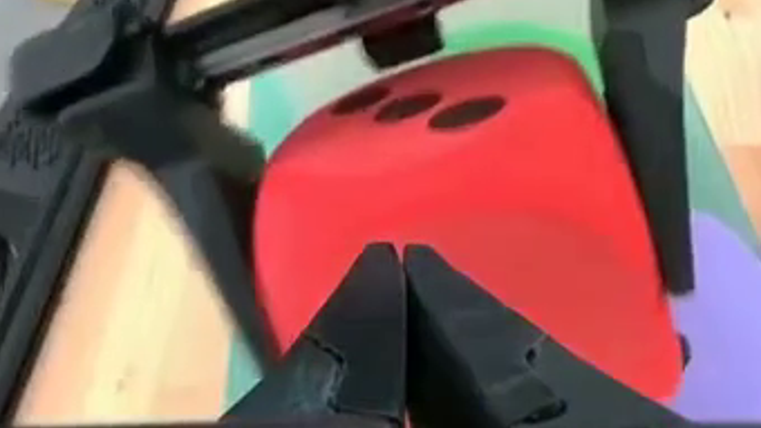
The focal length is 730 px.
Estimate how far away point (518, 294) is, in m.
0.13
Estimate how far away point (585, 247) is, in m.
0.14
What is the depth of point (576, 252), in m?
0.13
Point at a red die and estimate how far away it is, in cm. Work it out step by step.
Location: (473, 218)
Opposite edges: (265, 177), (648, 231)
Span in pixels = √((648 - 265)² + (231 - 177)²) = 387 px
Actual span ≈ 7.9 cm
Distance = focal length · actual span / span in pixels = 730 · 7.9 / 387 = 14.9 cm
